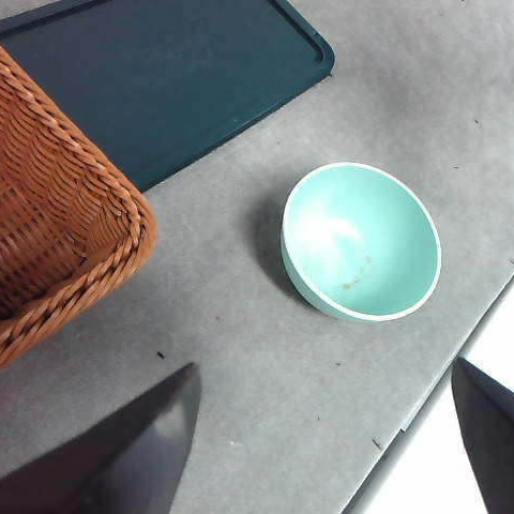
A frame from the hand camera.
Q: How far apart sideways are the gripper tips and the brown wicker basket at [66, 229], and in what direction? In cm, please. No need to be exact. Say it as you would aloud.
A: left: seventeen centimetres
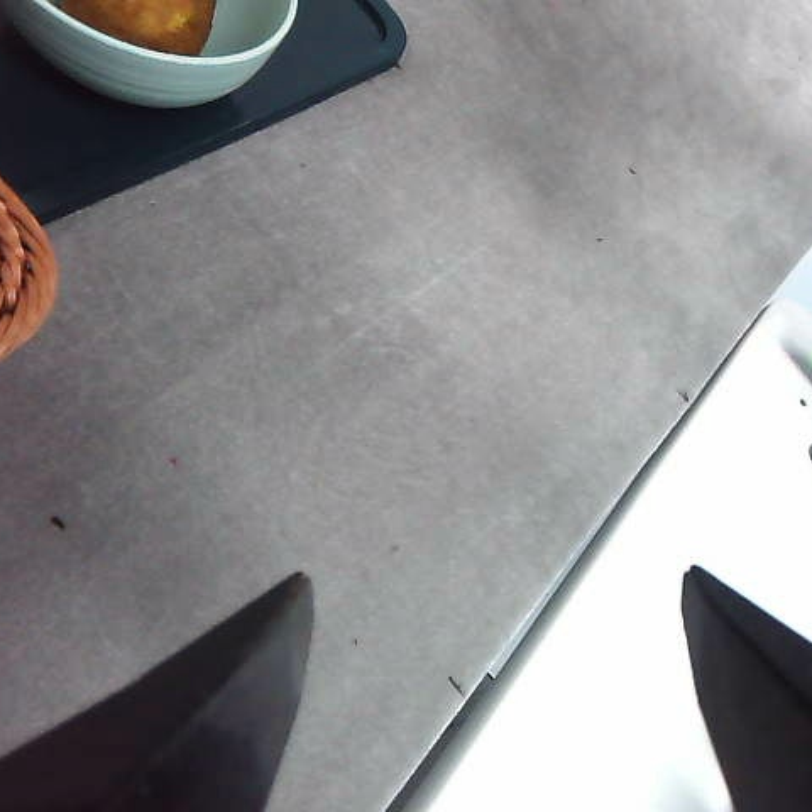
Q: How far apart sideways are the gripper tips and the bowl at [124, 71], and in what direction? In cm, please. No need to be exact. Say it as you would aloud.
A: left: fifteen centimetres
